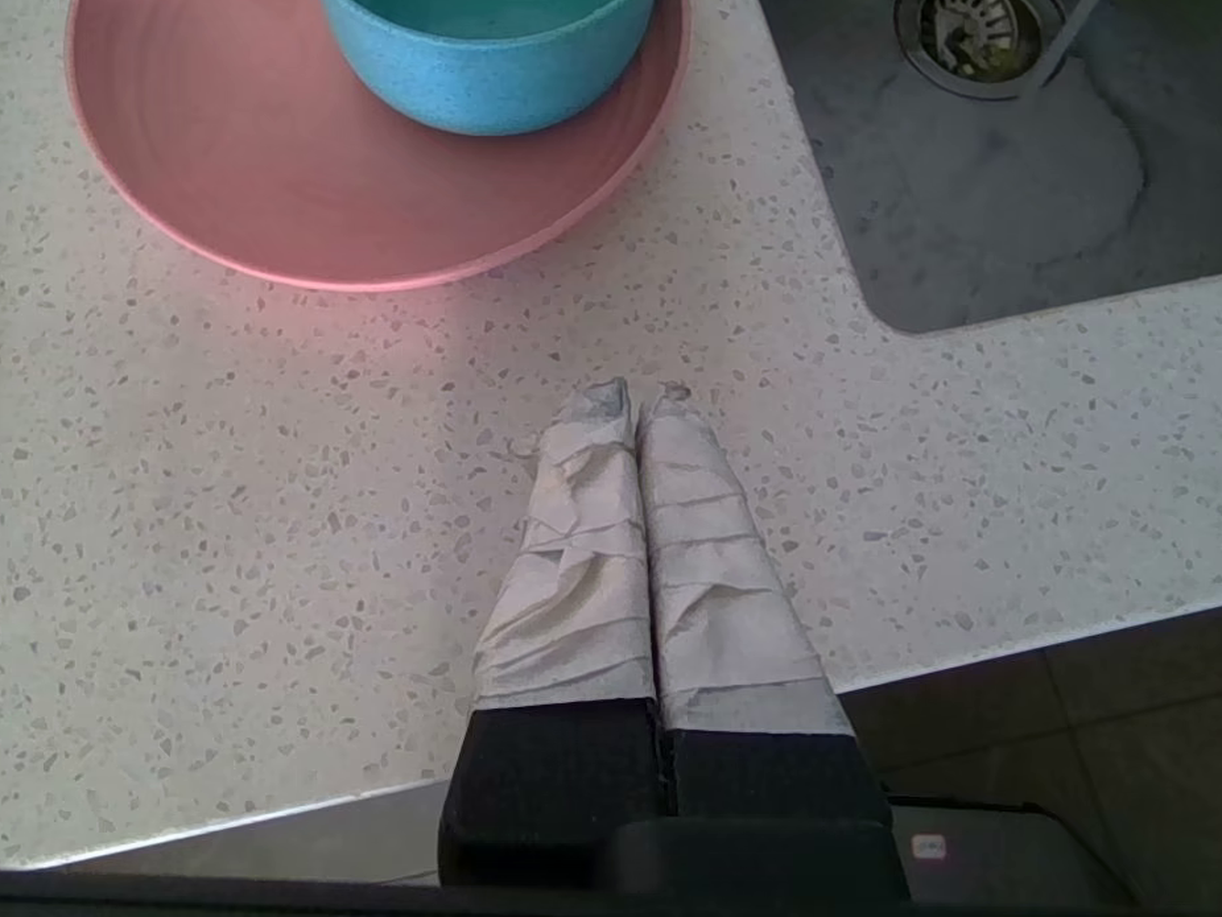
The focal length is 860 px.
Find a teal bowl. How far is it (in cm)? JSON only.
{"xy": [490, 48], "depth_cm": 24.8}
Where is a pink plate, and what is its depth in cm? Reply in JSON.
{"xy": [320, 193], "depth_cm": 28.6}
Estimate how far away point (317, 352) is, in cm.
28.1
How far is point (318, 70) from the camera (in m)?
0.304
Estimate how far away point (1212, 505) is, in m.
0.271
